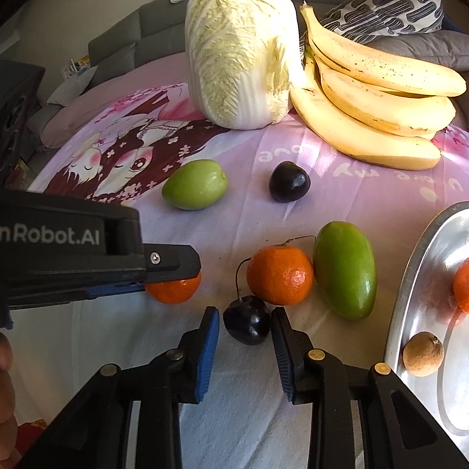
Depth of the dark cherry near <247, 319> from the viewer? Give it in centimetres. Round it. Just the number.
11
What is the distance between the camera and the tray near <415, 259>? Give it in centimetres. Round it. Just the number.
9
